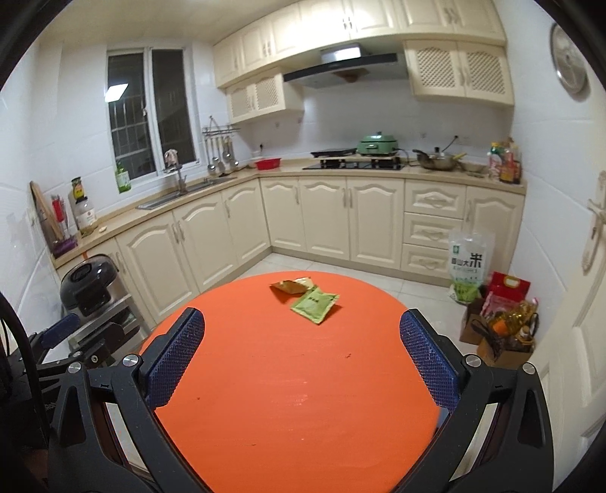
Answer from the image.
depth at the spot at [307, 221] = 190.1 centimeters
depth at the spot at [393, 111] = 161.2 centimeters
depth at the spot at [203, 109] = 196.9 centimeters
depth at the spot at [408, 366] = 31.1 centimeters
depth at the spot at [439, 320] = 121.9 centimeters
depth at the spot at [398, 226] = 149.3 centimeters
